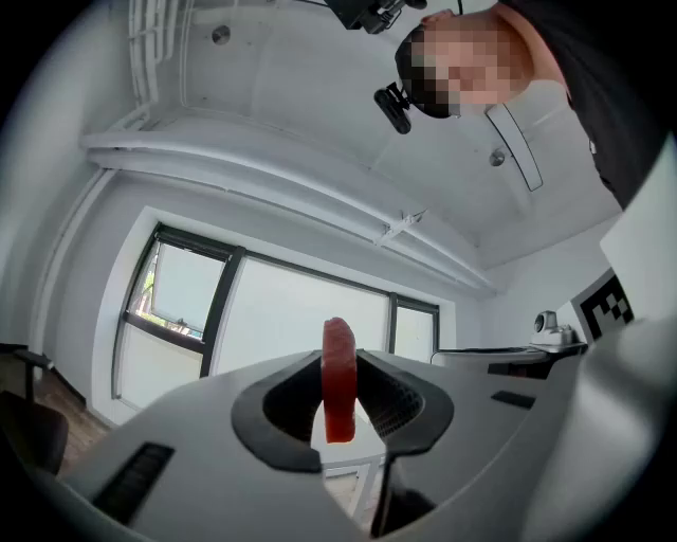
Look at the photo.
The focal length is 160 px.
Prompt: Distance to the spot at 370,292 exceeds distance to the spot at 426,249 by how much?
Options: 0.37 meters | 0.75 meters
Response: 0.37 meters

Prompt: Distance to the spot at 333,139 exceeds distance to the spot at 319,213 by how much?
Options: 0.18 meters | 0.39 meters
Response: 0.39 meters

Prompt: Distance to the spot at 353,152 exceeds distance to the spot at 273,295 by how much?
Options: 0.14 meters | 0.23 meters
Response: 0.23 meters

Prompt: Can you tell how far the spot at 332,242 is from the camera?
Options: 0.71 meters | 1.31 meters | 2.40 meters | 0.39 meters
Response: 1.31 meters

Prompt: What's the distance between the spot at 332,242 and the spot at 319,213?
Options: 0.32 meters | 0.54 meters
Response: 0.32 meters

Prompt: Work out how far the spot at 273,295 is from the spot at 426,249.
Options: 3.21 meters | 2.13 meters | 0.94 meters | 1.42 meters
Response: 1.42 meters

